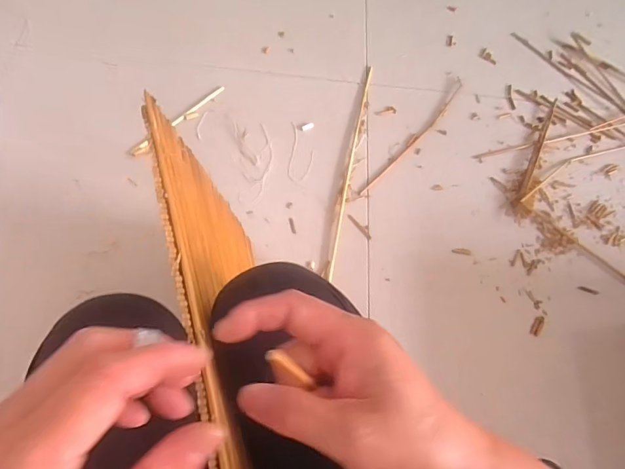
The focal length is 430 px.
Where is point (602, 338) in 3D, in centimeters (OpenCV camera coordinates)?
(60.3, 21.7, 90.0)

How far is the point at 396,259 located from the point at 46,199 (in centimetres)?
66.7

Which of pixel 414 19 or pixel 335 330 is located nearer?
pixel 335 330

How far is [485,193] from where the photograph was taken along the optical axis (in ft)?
2.857

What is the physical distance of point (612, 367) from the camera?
907mm

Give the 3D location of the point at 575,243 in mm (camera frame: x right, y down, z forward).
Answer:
(521, 19, 858)

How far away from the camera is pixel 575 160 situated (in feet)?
3.078

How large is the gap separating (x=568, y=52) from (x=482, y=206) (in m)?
0.517

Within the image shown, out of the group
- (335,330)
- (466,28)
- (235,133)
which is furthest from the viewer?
(466,28)

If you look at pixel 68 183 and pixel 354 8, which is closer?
pixel 68 183

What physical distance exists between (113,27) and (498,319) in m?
1.094

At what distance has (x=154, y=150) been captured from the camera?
1.336 ft

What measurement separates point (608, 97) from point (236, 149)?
2.848 feet

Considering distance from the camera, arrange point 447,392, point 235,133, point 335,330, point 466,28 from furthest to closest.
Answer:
point 466,28
point 235,133
point 447,392
point 335,330

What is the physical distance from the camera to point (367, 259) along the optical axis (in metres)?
0.823

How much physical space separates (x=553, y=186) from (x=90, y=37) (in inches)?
42.57

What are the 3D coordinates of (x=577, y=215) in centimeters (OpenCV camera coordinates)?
(54.1, -3.9, 88.5)

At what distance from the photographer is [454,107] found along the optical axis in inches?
38.37

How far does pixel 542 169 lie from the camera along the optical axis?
0.920 metres

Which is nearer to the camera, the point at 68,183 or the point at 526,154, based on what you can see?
the point at 68,183

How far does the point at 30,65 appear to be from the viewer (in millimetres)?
894

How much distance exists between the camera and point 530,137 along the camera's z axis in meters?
0.950

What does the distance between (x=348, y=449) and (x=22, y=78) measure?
39.24 inches
